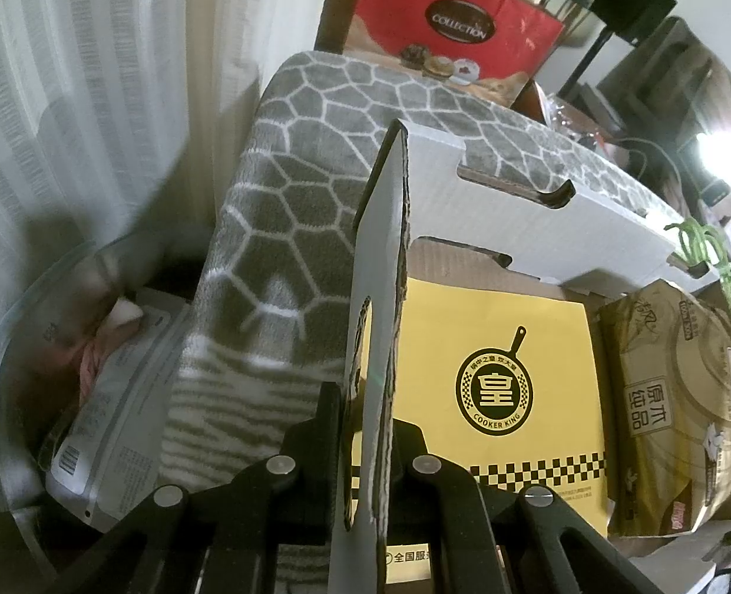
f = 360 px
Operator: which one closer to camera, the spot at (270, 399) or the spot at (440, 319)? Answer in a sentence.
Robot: That would be the spot at (270, 399).
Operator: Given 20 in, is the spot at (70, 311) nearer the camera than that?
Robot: yep
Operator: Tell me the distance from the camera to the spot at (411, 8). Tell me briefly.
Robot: Around 16.5 in.
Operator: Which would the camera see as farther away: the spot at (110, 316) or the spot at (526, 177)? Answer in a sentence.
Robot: The spot at (110, 316) is farther.
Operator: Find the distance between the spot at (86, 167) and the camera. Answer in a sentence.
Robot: It's 9.6 in away.
